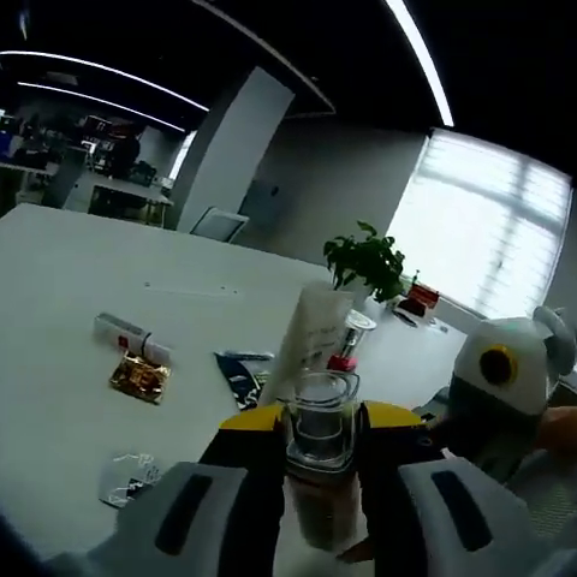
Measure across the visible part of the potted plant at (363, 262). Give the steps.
Physical size ≈ 31.8 cm
Opposite edges: (348, 237), (385, 300)
Apparent size = √((385 − 348)² + (300 − 237)²) = 73 px
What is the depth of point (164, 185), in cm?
377.5
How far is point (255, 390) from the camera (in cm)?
30.3
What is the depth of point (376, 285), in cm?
103.4
